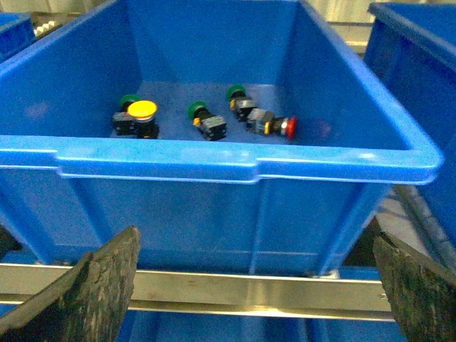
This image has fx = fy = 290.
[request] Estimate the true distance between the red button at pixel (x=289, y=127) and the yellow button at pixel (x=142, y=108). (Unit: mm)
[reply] 225 millimetres.
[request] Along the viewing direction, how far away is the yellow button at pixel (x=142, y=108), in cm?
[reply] 41.9 centimetres.
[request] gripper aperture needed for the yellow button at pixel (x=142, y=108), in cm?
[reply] 4.3 centimetres.
